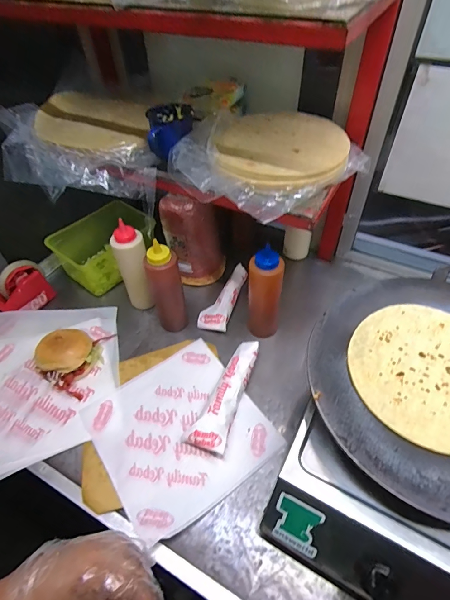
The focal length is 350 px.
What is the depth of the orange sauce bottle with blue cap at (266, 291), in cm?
63.7
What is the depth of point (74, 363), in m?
0.624
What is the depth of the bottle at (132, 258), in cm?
69.6
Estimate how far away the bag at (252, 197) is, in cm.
55.4
